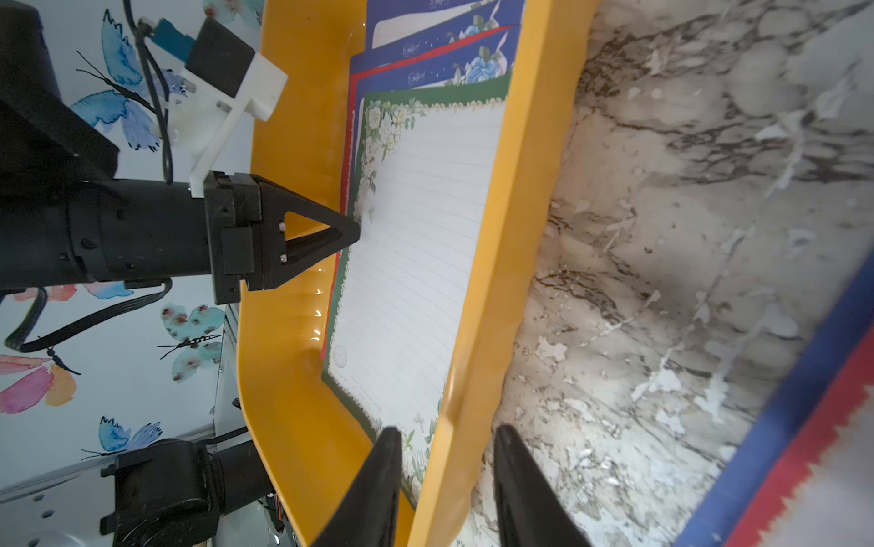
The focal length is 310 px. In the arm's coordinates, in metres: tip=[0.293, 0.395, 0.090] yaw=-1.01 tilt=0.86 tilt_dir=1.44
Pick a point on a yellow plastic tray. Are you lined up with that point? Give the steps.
Yellow plastic tray: pixel (311, 439)
Going straight down, the gripper lands at: (550, 384)
Gap right in the image ≈ -0.186 m
Gap up in the image ≈ -0.072 m
Image right, in the arm's axes = (cos(yaw), sin(yaw)) = (cos(-1.01), sin(-1.01)) = (0.532, -0.847)
Image up, in the arm's axes = (-sin(yaw), cos(yaw)) = (0.847, 0.532)
Move = gap right × image right + gap up × image up = -0.186 × (0.532, -0.847) + (-0.072) × (0.847, 0.532) = (-0.160, 0.119) m
Target = tip + move = (0.293, 0.395) + (-0.160, 0.119) = (0.133, 0.514) m
Distance to move = √((-0.160)² + 0.119²) = 0.199 m
Lined up (within 0.02 m)? 0.199 ≥ 0.02, so no
